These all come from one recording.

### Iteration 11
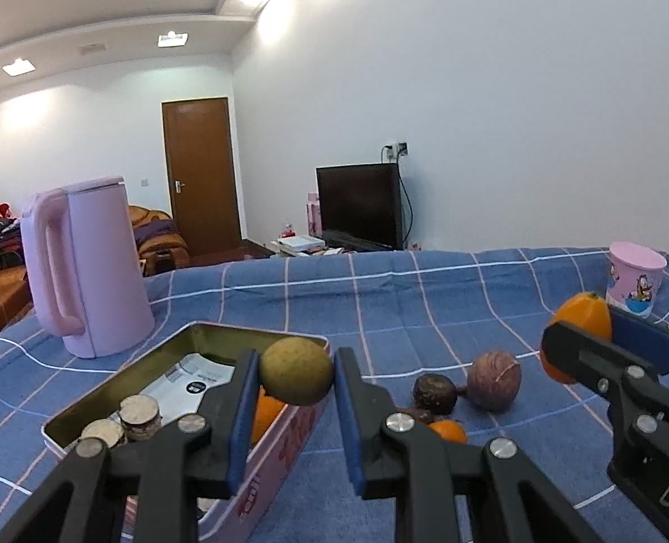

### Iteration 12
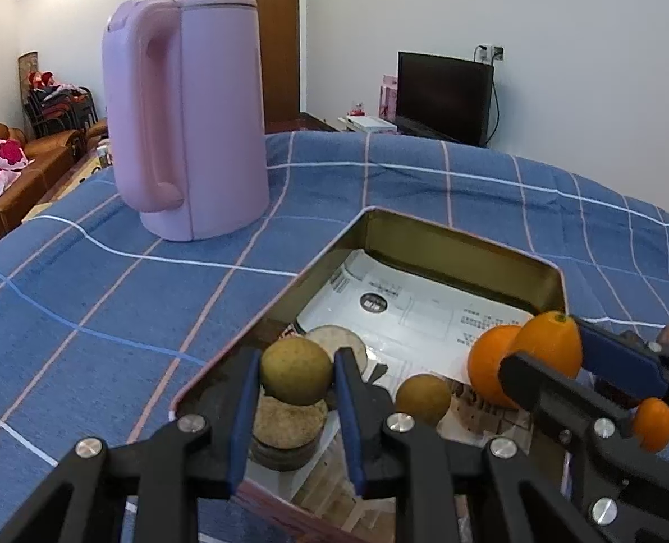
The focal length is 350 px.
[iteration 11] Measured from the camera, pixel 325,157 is ninety-six inches away.
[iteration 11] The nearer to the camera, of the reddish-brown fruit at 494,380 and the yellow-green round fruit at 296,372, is the yellow-green round fruit.
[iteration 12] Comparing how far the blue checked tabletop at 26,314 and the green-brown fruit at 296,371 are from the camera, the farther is the blue checked tabletop.
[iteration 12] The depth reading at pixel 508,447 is three inches.
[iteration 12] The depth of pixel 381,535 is four inches.
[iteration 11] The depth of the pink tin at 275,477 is seven inches.
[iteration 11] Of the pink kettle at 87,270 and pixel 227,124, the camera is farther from pixel 227,124.
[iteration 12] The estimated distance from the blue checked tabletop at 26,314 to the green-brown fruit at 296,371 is nine inches.
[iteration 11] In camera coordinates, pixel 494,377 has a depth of nine inches.
